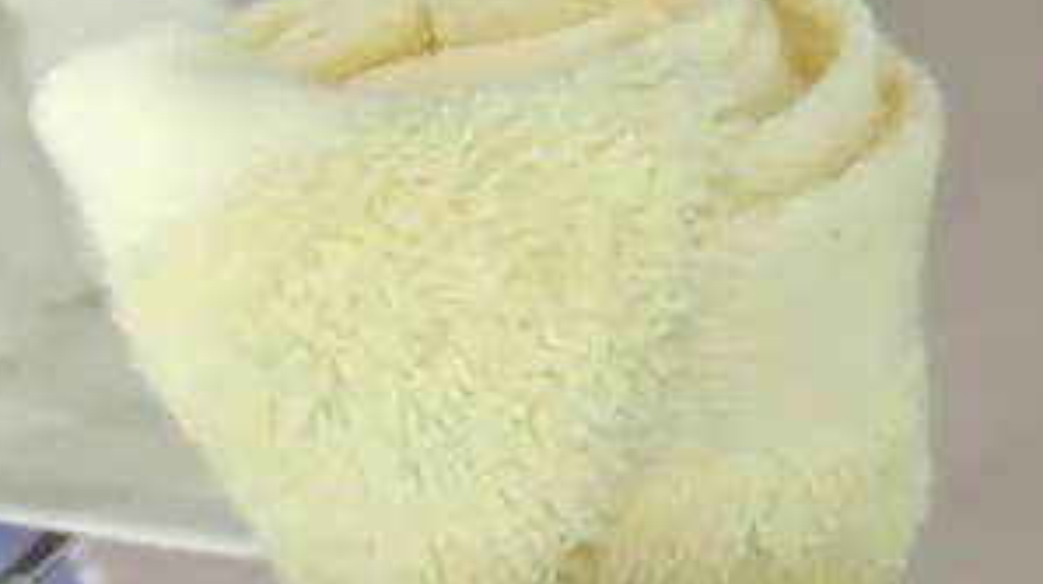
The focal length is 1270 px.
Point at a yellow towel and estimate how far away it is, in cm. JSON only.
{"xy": [512, 239], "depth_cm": 9.9}
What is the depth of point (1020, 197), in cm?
36.8
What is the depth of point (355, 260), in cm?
10.1
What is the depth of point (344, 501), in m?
0.103
